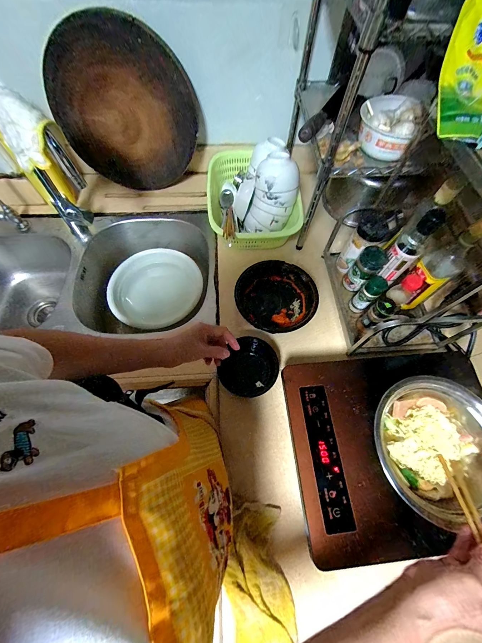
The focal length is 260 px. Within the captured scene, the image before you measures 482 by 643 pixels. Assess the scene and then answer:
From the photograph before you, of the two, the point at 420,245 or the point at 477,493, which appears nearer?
the point at 477,493

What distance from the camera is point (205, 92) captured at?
84.3cm

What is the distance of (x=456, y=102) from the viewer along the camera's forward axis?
13.46 inches

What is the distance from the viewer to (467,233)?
450 millimetres

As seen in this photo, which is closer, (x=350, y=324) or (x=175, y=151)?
(x=350, y=324)

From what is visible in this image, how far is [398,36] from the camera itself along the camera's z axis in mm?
346

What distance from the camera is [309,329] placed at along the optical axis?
2.050 feet

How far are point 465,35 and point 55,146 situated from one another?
653 millimetres

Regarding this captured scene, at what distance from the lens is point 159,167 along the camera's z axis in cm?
79.6

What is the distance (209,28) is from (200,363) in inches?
30.88

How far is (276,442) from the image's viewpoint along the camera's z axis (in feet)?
1.715

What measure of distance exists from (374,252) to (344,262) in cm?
10.3

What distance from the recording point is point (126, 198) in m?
0.800

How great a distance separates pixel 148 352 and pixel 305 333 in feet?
1.210

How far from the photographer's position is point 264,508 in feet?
1.552

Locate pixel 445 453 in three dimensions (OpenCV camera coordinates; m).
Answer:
(0.334, 0.214, 0.421)

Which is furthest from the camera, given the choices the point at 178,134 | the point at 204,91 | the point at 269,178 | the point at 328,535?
the point at 204,91

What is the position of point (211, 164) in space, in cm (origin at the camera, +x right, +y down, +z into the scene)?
(-8.6, -45.6, 74.8)

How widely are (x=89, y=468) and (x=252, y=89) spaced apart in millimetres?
1072

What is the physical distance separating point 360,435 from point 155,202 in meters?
0.820

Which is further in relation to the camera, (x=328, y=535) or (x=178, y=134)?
(x=178, y=134)

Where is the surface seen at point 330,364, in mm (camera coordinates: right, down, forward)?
(185, 88, 530)

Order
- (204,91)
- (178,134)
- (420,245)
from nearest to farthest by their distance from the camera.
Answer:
(420,245)
(178,134)
(204,91)
